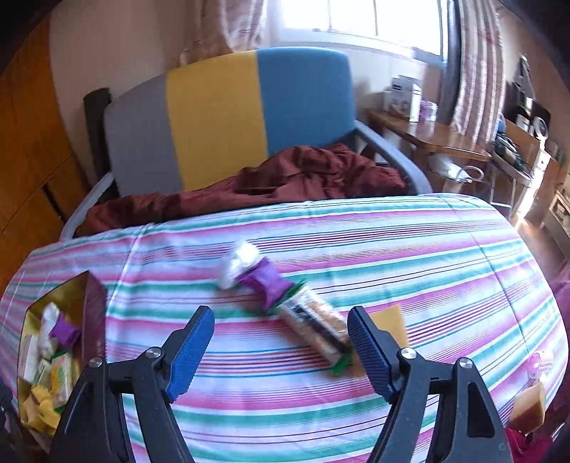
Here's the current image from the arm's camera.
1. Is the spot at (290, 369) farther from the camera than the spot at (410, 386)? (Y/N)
Y
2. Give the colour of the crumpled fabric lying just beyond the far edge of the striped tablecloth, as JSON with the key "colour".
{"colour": "dark red"}
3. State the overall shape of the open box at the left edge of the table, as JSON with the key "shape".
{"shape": "rectangular"}
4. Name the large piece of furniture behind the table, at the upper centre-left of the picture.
A chair
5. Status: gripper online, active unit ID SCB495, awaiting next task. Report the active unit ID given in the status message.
The active unit ID is SCB495.
